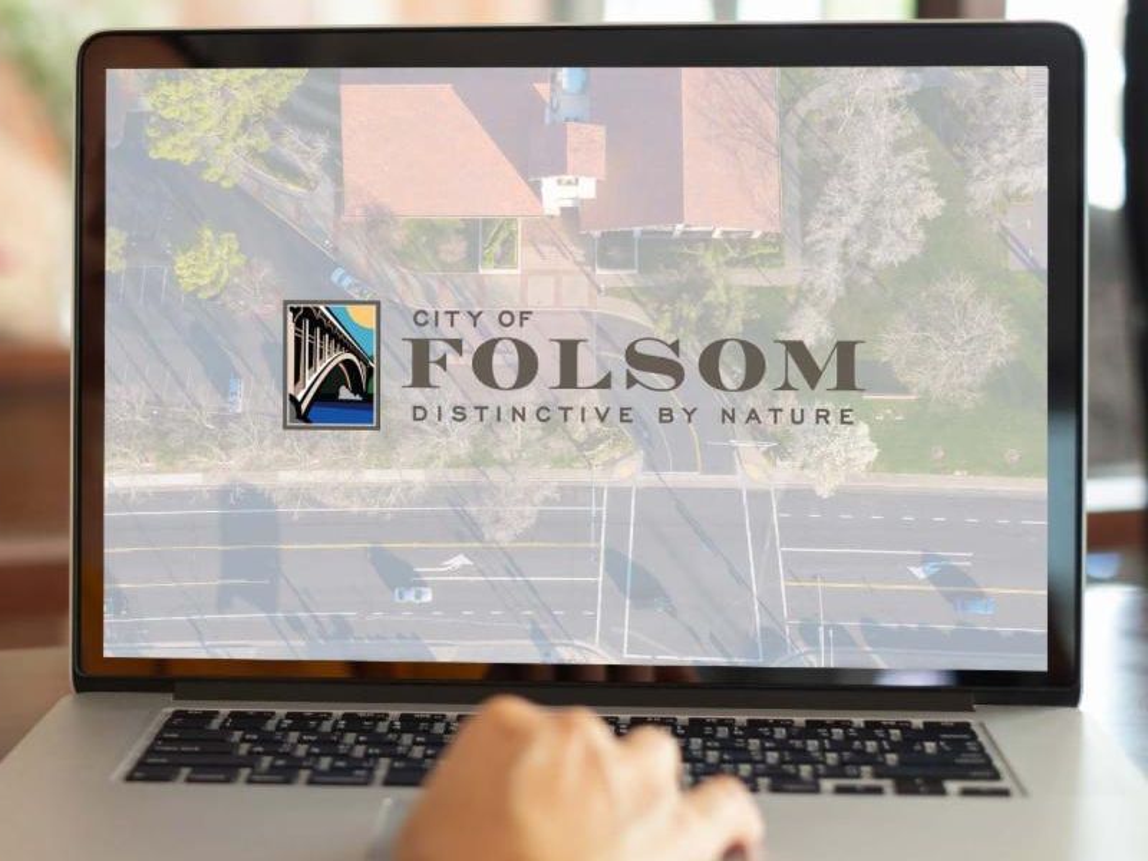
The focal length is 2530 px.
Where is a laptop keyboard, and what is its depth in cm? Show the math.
Position in the image: (698, 738)
Edges: (147, 751), (993, 765)
Span in pixels = √((993 - 147)² + (765 - 751)²) = 846 px
Actual span ≈ 27.5 cm
Distance from the camera = focal length · actual span / span in pixels = 2530 · 27.5 / 846 = 82.2 cm
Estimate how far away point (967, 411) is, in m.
0.870
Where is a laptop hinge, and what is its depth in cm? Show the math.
Position in the image: (587, 695)
Edges: (174, 688), (973, 700)
Span in pixels = √((973 - 174)² + (700 - 688)²) = 799 px
Actual span ≈ 27.8 cm
Distance from the camera = focal length · actual span / span in pixels = 2530 · 27.8 / 799 = 88.0 cm
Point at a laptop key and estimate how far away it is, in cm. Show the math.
Position in the image: (934, 772)
Edges: (873, 772), (996, 772)
Span in pixels = 996 - 873 = 123 px
Actual span ≈ 3.9 cm
Distance from the camera = focal length · actual span / span in pixels = 2530 · 3.9 / 123 = 80.2 cm
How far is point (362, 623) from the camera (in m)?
0.886
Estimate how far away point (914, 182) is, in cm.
87.6
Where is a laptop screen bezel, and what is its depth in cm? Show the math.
Position in the image: (596, 50)
Edges: (79, 339), (1085, 304)
Span in pixels = √((1085 - 79)² + (339 - 304)²) = 1007 px
Actual span ≈ 35.2 cm
Distance from the camera = focal length · actual span / span in pixels = 2530 · 35.2 / 1007 = 88.4 cm
